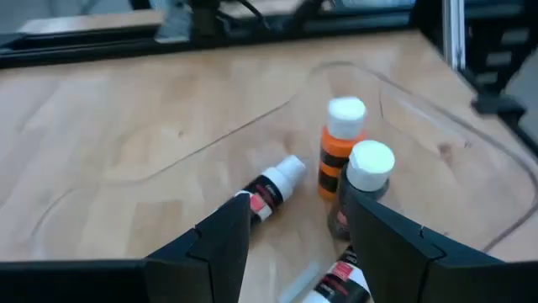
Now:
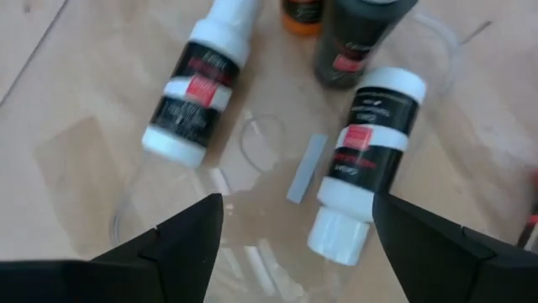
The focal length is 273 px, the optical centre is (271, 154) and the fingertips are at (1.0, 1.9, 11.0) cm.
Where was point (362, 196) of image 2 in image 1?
out of view
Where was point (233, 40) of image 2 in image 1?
[285, 184]
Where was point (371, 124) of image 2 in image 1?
[354, 265]
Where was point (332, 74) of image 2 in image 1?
[336, 225]
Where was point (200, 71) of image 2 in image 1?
[259, 192]
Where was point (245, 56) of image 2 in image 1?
[288, 195]
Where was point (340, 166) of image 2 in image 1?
[325, 285]
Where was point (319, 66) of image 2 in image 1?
[331, 219]
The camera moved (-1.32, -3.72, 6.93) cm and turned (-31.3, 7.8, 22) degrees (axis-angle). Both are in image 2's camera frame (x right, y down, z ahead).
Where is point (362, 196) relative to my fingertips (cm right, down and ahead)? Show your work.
Same point in image 1: out of view, so can't triangulate
Depth ~ 12.5 cm
Right of the camera = (x - centre x) * depth / focal length = (362 - 271) * 12.5 / 273 = 4.2 cm
Down from the camera = (y - centre y) * depth / focal length = (196 - 154) * 12.5 / 273 = 1.9 cm
From the fingertips = (right, down, depth) - fingertips = (4.2, 1.9, 12.5) - (1.0, 1.9, 11.0) = (3.2, 0.0, 1.5) cm
Would closing now pinch that exact spot? maybe
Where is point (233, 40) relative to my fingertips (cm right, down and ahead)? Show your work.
Same point in image 1: (285, 184)
Lens distortion: small, but there's too little parallax to triangulate reliably
Depth ~ 14.6 cm
Right of the camera = (x - centre x) * depth / focal length = (233 - 271) * 14.6 / 273 = -2.0 cm
Down from the camera = (y - centre y) * depth / focal length = (40 - 154) * 14.6 / 273 = -6.1 cm
From the fingertips = (right, down, depth) - fingertips = (-2.0, -6.1, 14.6) - (1.0, 1.9, 11.0) = (-3.0, -8.0, 3.6) cm
Would closing now pinch that exact spot? no
